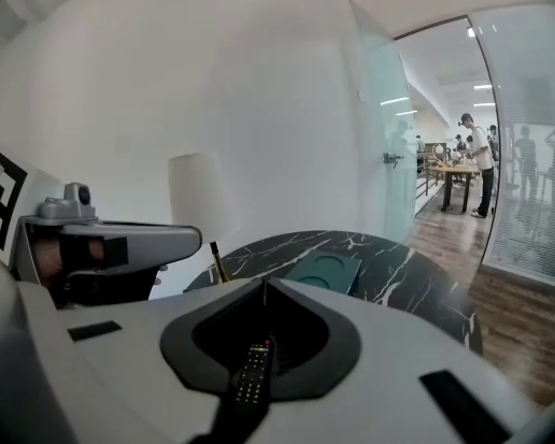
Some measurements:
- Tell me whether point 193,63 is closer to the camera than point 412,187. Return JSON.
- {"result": true}
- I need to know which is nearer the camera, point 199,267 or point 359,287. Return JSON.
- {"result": "point 359,287"}
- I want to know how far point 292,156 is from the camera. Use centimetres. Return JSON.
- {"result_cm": 71.9}
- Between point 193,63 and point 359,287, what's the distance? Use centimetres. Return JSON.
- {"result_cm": 95.1}
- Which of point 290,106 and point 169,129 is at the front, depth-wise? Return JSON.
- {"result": "point 169,129"}
